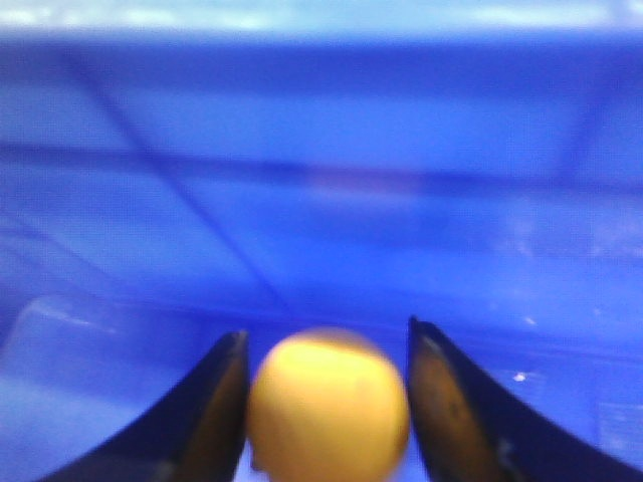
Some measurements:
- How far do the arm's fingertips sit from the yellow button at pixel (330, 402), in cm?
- 1.6 centimeters
